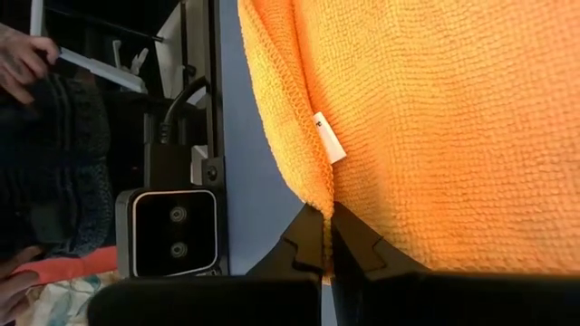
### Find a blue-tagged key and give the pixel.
Not found.

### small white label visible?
Yes.

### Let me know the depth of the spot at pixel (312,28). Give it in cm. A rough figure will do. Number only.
12

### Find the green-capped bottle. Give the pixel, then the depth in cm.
Green-capped bottle not visible.

